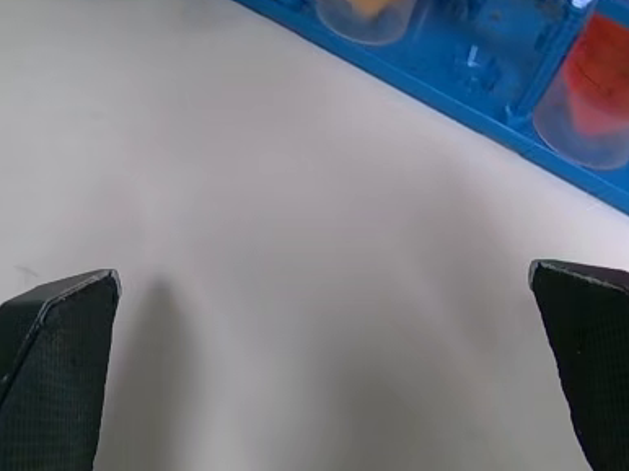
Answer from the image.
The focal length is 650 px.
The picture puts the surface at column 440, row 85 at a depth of 17.4 cm.
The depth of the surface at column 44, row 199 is 13.3 cm.
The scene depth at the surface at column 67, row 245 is 12.8 cm.
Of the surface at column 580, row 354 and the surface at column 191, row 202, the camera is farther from the surface at column 191, row 202.
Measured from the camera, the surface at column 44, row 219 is 13.0 cm away.
